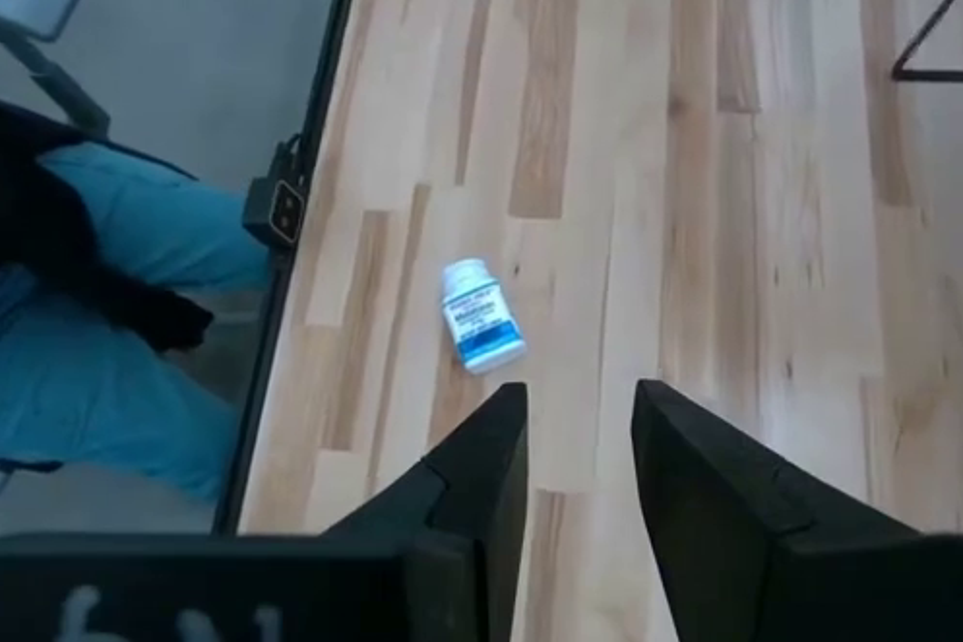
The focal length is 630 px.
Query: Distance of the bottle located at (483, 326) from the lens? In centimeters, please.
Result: about 48.5 cm
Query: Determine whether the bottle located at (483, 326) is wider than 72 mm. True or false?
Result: false
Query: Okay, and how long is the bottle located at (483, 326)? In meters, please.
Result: about 0.090 m
